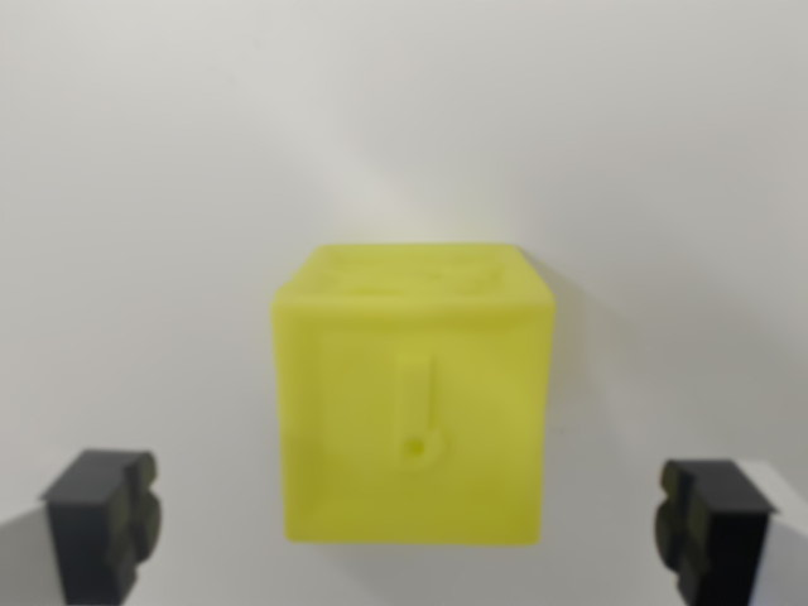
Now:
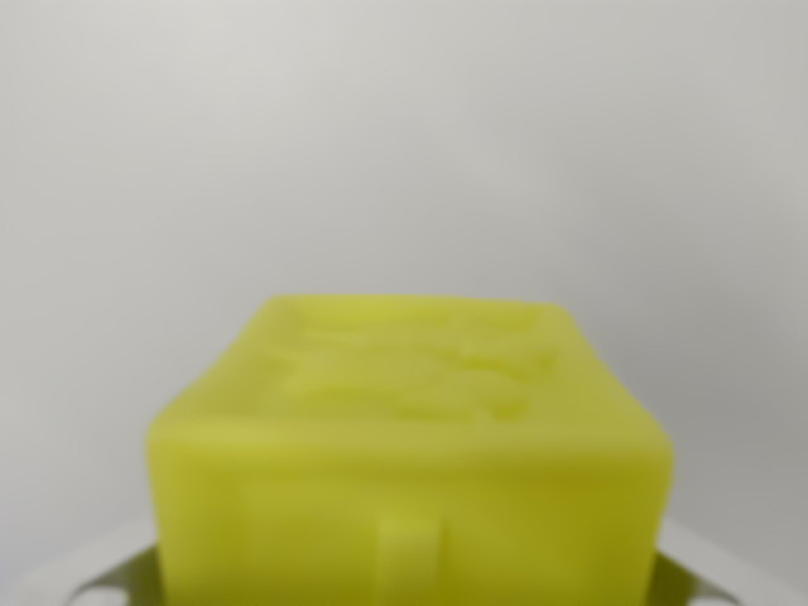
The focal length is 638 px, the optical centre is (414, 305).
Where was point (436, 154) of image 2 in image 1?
[465, 188]
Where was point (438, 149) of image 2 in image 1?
[470, 177]
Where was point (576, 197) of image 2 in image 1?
[762, 264]
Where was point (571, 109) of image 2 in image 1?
[757, 78]
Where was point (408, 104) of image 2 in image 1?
[401, 83]
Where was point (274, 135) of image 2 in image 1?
[119, 163]
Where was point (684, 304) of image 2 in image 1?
out of view
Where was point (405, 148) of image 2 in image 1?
[400, 178]
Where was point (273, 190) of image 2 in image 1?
[128, 275]
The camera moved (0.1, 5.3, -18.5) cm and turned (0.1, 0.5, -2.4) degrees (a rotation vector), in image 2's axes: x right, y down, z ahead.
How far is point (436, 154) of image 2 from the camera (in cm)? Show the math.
Same point in image 1: (465, 188)
Lens distortion: small
With the camera's turn undone = (465, 188) rotated by (-0.1, -0.5, 2.4) degrees = (464, 191)
Parallax in y = 191 - 154 = 37 px
Pixels from centre = 191 - 305 = -114 px
Depth = (focal length × move down - pixels from centre × move ahead) / parallax = (638 × 5.3 - (-114) × (-18.5)) / 37 = (3381.4 - 2109) / 37 = 1272.4 / 37 = 34.4 cm
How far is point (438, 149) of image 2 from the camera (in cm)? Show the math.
Same point in image 1: (470, 177)
Lens distortion: small
With the camera's turn undone = (470, 177) rotated by (-0.1, -0.5, 2.4) degrees = (470, 181)
Parallax in x = 470 - 438 = 32 px
Pixels from centre = 470 - 414 = 56 px
Depth = (focal length × move right - pixels from centre × move ahead) / parallax = (638 × 0.1 - 56 × (-18.5)) / 32 = (63.8 - (-1036)) / 32 = 1099.8 / 32 = 34.4 cm
